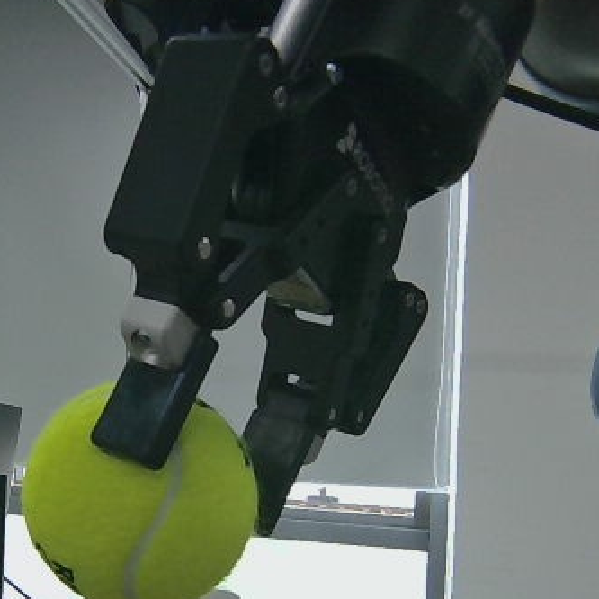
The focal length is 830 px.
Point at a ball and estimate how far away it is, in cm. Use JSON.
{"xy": [139, 538], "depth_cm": 22.3}
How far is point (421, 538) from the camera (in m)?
2.62
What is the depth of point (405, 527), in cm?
264.1
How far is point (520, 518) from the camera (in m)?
2.27
